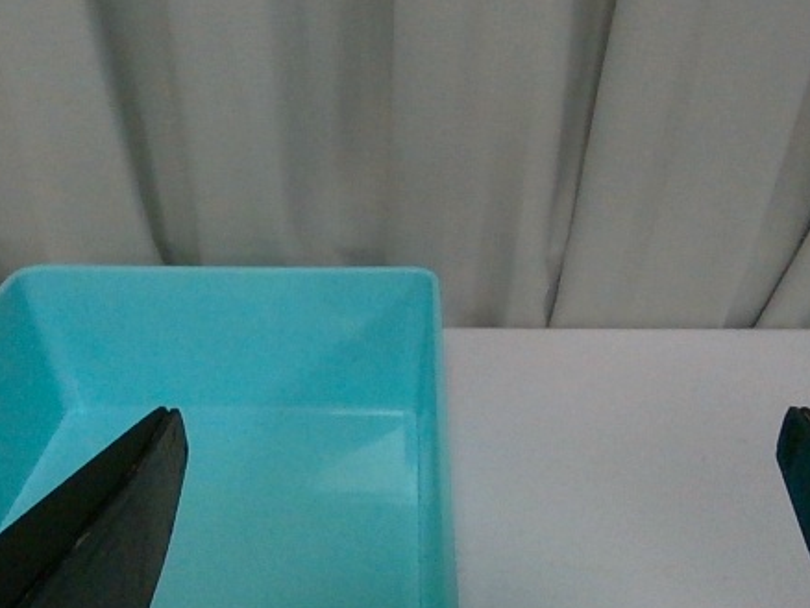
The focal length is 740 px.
how far do my fingers have to go to hit the turquoise bin @ column 307, row 575, each way
I need it in cm. Round it. Format: JSON Positive means left and up and forward.
Answer:
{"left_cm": 6, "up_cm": -25, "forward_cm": 16}
